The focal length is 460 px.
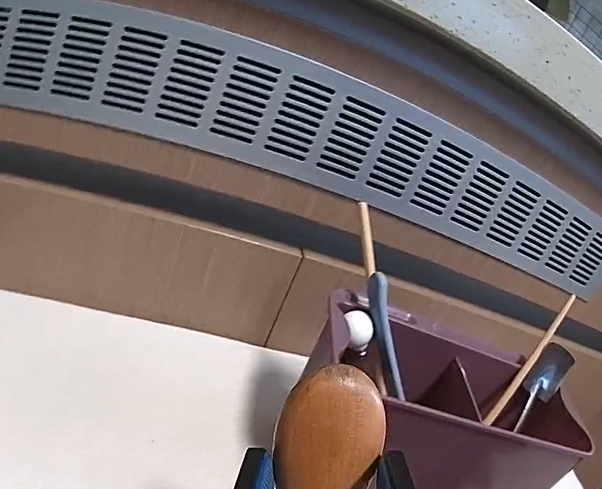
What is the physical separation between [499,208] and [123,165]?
0.280 m

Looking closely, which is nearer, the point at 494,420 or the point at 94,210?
the point at 494,420

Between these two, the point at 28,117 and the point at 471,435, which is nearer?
the point at 471,435

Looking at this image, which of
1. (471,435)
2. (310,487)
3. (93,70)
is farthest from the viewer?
(93,70)

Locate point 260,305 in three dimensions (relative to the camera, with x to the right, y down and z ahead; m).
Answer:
(-0.032, 0.048, 0.360)

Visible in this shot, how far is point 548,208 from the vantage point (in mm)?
351

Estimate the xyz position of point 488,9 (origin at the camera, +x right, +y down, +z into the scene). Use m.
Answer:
(0.115, -0.157, 0.254)

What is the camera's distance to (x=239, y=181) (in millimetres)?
313

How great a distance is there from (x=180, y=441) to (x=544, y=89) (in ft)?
1.106

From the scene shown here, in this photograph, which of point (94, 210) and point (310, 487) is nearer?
point (310, 487)

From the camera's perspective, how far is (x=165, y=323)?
35.2 centimetres

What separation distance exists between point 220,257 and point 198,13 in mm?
174

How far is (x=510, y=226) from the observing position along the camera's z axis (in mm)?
355

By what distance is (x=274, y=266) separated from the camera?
34.9cm

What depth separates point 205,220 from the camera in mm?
334

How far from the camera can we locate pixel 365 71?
0.956 ft

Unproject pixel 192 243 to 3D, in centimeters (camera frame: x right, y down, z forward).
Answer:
(-7.8, -0.2, 33.0)

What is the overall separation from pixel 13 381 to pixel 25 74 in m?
0.199

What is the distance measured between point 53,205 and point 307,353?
0.238 m

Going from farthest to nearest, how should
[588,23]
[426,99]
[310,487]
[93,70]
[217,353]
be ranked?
[588,23] → [217,353] → [426,99] → [93,70] → [310,487]

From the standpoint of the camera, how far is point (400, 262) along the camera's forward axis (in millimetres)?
366

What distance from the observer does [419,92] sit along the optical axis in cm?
30.1

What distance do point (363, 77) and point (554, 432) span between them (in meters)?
0.275
